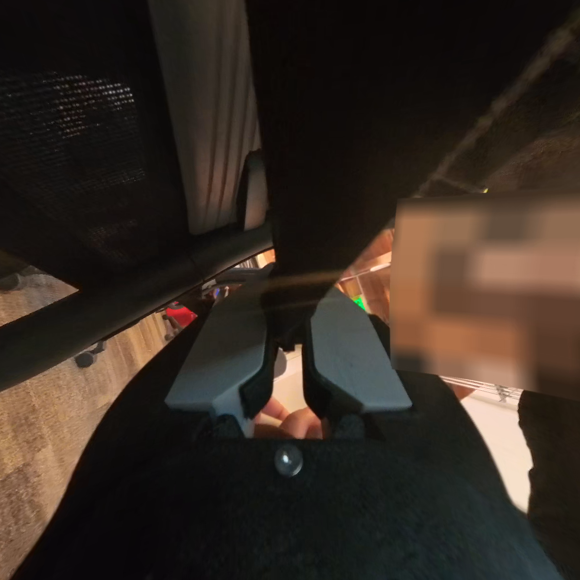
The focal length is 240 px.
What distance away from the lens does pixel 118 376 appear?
1.264 metres

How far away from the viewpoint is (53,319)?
5.67 inches

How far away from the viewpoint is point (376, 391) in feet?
0.220

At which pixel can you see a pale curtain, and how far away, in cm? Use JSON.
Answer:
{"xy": [207, 110], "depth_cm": 9.2}

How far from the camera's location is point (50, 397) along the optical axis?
76.4cm

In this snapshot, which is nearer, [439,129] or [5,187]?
[439,129]

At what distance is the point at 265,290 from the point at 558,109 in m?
0.134

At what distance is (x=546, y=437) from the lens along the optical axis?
26.2cm

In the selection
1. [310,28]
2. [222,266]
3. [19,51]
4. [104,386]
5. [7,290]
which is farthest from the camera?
[104,386]

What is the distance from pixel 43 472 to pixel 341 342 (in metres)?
0.994

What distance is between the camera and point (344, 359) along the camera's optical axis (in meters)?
0.076

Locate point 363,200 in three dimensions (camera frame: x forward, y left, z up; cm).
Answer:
(4.5, -1.4, 1.7)

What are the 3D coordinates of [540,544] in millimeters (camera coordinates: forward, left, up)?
(234, -241, -244)

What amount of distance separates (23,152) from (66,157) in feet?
0.034

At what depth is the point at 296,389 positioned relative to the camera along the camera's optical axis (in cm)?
403.8

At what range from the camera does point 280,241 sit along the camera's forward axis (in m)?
0.062

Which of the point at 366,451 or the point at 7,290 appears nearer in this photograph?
the point at 366,451

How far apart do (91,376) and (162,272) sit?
119.9 cm
